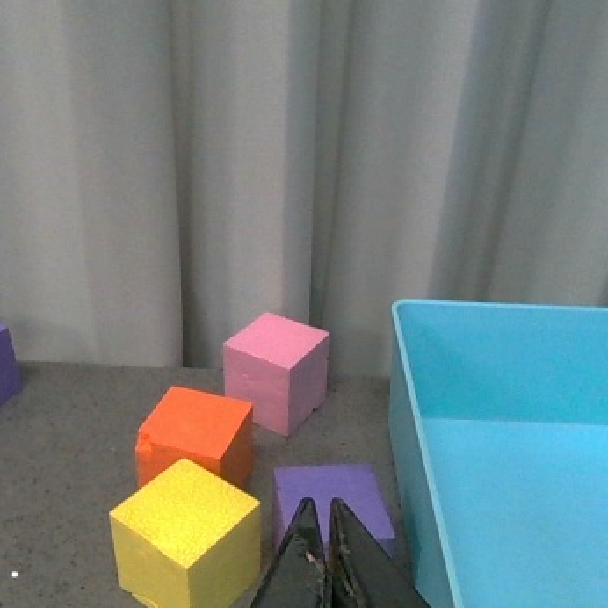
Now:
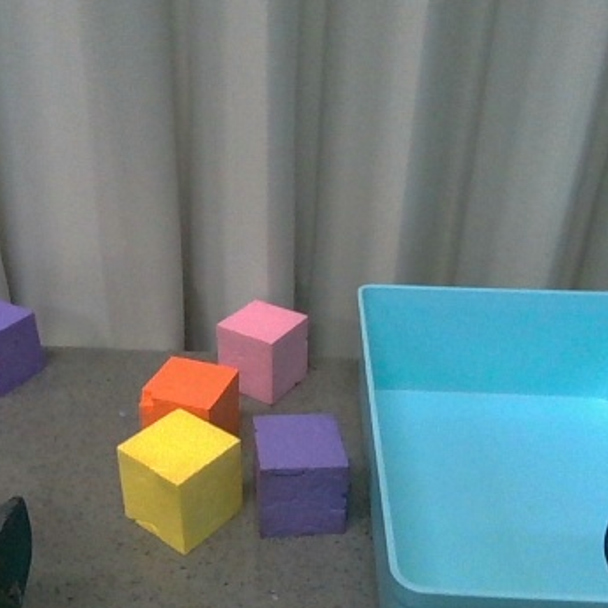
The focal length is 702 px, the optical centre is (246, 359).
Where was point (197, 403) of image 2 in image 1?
[205, 450]
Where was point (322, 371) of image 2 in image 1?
[343, 393]
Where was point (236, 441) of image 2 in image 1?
[255, 504]
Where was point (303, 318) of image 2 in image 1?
[323, 336]
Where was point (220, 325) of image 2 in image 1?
[227, 345]
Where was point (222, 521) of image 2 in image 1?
[237, 595]
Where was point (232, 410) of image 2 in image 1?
[246, 451]
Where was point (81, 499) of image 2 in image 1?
[66, 565]
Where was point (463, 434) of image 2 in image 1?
[512, 475]
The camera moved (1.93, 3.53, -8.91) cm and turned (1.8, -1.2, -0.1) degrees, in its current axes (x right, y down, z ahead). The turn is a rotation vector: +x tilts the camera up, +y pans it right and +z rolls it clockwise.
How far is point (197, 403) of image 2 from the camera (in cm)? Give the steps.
In image 1: (205, 450)
Lens distortion: small
With the camera's turn undone = (205, 450) rotated by (-1.8, 1.2, 0.1) degrees = (219, 472)
Disparity in y = 472 - 403 = 69 px
Pixels from centre = 472 - 359 = 113 px
Depth = (focal length * move down - pixels from centre * move ahead) / disparity = (702 * 3.53 - 113 * (-8.91)) / 69 = (2478.06 - (-1006.83)) / 69 = 3484.89 / 69 = 50.5 cm
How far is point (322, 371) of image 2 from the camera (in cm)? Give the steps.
In image 1: (343, 393)
Lens distortion: small
With the camera's turn undone = (343, 393) rotated by (-1.8, 1.2, 0.1) degrees = (358, 415)
Disparity in y = 415 - 371 = 44 px
Pixels from centre = 415 - 359 = 56 px
Depth = (focal length * move down - pixels from centre * move ahead) / disparity = (702 * 3.53 - 56 * (-8.91)) / 44 = (2478.06 - (-498.96)) / 44 = 2977.02 / 44 = 67.7 cm
